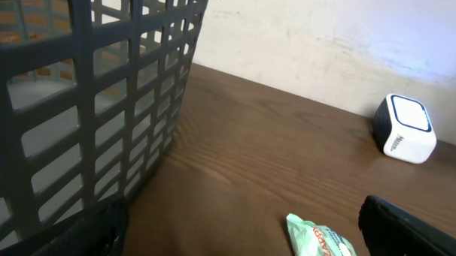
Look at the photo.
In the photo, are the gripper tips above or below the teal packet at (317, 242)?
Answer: Above.
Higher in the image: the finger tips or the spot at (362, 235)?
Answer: The finger tips.
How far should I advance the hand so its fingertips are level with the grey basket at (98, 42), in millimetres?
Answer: 42 millimetres.
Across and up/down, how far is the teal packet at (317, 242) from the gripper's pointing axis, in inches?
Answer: Right 2.9 inches, down 5.4 inches.
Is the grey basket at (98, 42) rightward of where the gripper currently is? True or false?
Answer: False.
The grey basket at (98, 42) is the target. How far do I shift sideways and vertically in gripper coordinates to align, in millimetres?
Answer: Left 64 millimetres, up 57 millimetres.
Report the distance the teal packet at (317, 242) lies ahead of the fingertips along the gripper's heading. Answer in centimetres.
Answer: 9.1 centimetres.
